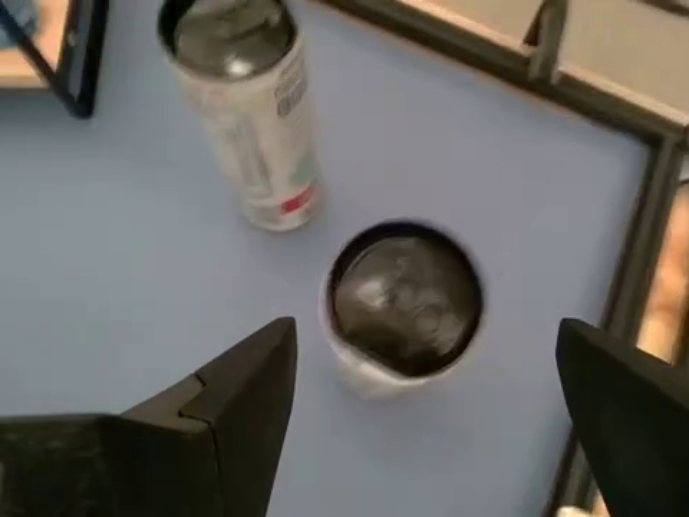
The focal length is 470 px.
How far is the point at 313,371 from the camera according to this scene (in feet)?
0.936

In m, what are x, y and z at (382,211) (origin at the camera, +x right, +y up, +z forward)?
(0.027, 0.032, 0.319)

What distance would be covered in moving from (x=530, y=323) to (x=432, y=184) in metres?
0.116

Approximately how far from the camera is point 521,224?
31.1 cm

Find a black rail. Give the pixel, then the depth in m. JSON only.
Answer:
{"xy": [638, 273], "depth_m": 0.275}

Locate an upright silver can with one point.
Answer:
(404, 300)

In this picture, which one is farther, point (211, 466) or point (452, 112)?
point (452, 112)

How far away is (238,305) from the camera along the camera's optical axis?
0.303m

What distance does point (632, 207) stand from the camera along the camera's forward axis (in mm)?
308

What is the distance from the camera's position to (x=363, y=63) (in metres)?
0.365

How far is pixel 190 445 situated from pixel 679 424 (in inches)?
2.66

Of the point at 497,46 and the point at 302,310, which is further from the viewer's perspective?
the point at 497,46

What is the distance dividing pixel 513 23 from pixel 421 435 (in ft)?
1.022

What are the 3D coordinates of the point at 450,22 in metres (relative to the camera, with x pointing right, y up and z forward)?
(0.084, 0.188, 0.363)

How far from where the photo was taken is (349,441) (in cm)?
27.1

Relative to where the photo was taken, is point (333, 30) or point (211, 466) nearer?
point (211, 466)

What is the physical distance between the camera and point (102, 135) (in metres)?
0.347

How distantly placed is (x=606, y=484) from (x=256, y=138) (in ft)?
0.614

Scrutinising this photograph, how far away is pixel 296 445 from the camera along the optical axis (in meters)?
0.272
